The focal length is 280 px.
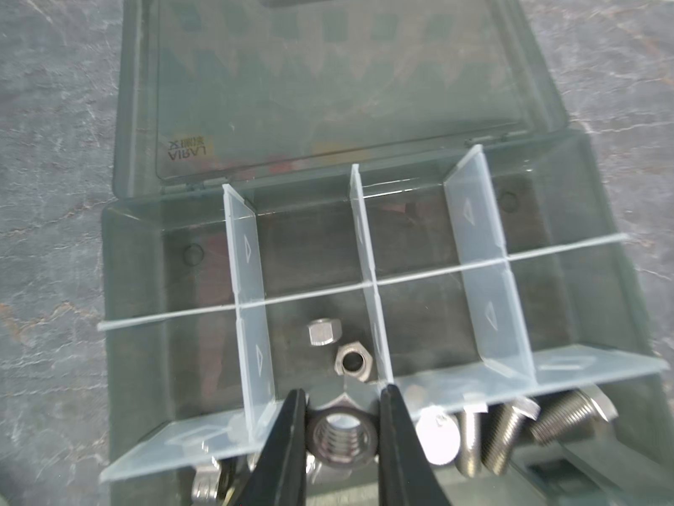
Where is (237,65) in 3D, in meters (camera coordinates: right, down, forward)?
(-0.079, -0.141, 0.223)

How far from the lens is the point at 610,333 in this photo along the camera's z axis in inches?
6.86

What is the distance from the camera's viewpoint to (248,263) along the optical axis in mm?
176

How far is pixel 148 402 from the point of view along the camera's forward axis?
176 mm

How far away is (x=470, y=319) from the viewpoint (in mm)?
200

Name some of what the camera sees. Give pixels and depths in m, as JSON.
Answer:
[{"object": "silver nut", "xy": [343, 433], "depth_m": 0.082}]

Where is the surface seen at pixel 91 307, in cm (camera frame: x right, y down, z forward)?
(-17.5, 3.6, 20.6)

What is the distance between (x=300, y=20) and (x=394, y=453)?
0.919 feet

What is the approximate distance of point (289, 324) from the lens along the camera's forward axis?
0.657 ft

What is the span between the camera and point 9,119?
8.77 inches

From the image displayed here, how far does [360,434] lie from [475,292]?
0.461 feet

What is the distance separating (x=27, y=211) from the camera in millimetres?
214

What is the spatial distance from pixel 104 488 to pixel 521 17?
0.447m

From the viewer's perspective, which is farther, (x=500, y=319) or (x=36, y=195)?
(x=36, y=195)

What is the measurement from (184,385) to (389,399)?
0.174 metres

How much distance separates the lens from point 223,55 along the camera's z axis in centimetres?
22.4

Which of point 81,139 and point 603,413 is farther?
point 81,139

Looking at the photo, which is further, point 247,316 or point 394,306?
point 394,306
